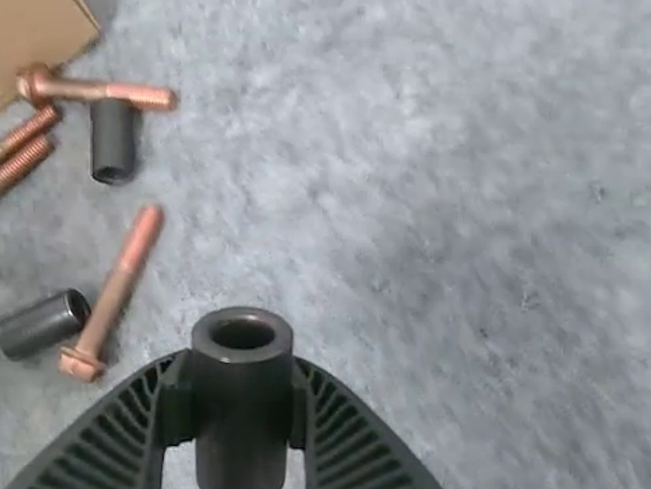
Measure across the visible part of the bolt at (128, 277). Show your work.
Real size ≈ 7.2 cm
Edge pixels: (73, 375), (163, 217)
Size in the image = √((163 - 73)² + (375 - 217)²) = 182 px
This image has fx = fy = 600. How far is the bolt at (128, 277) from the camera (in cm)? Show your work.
Depth = focal length × real size / size in the image = 600 × 7.2 / 182 = 23.7 cm
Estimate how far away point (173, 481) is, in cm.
22.2
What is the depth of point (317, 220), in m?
0.236
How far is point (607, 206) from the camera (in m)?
0.209
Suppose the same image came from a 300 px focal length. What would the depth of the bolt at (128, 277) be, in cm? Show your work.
Depth = focal length × real size / size in the image = 300 × 7.2 / 182 = 11.9 cm
